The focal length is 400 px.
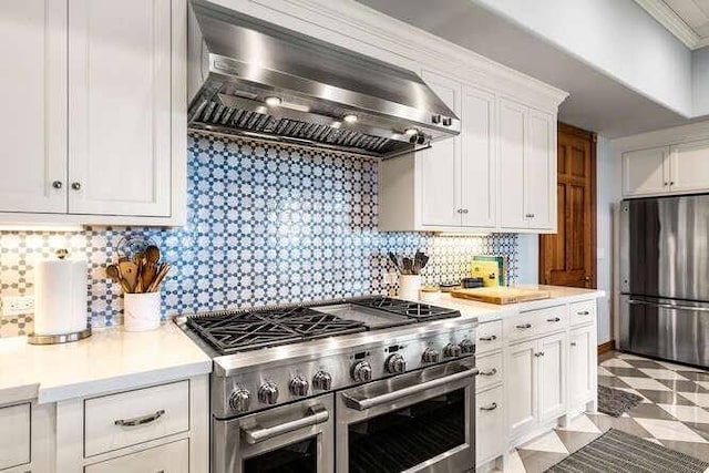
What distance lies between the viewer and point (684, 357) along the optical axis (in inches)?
156

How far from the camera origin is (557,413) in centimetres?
264

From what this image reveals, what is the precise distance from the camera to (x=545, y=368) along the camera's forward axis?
8.38 ft

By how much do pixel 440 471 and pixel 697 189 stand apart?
154 inches

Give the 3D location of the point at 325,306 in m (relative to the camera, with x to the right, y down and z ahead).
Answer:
(-0.16, 0.39, 2.23)

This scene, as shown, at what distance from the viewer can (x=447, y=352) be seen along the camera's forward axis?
1895 mm

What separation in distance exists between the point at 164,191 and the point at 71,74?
1.57 feet

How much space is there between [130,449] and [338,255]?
1.41 m

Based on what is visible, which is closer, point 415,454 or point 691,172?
point 415,454

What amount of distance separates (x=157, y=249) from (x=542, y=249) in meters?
3.23

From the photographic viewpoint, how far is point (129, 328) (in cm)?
165

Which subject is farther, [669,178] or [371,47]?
[669,178]

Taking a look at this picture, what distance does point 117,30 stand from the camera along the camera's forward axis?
4.80 feet

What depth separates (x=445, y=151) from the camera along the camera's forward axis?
2426 mm

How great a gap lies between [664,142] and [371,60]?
12.3 ft

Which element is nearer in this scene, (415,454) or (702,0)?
(415,454)

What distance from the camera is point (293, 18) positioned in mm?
1845

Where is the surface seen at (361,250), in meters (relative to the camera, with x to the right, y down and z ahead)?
(0.04, 0.09, 2.47)

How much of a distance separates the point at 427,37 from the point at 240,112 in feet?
4.04

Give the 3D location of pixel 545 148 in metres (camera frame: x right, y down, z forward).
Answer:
(1.47, -0.67, 3.08)

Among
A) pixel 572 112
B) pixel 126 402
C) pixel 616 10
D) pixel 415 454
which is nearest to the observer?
pixel 126 402

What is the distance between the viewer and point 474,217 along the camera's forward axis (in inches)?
102

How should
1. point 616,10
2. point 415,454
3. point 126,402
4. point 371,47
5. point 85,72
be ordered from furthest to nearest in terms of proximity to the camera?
point 616,10 > point 371,47 > point 415,454 > point 85,72 > point 126,402
